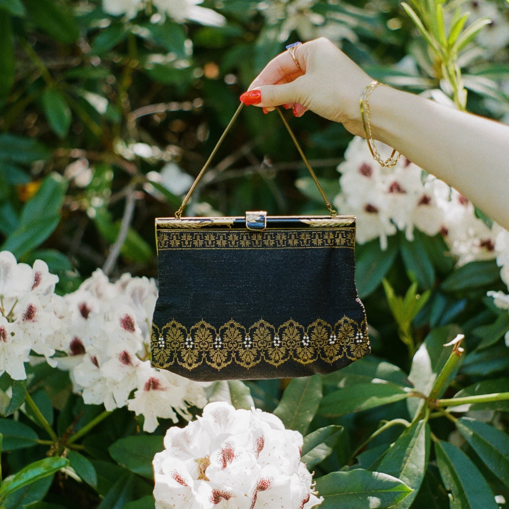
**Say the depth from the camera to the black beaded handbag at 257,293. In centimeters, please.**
70.4 cm

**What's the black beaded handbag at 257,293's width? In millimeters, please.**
187 mm

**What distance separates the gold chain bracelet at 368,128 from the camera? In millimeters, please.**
696 mm

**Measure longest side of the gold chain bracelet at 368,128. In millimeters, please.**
76 mm

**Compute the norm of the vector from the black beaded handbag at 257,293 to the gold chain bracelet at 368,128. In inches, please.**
7.5 in

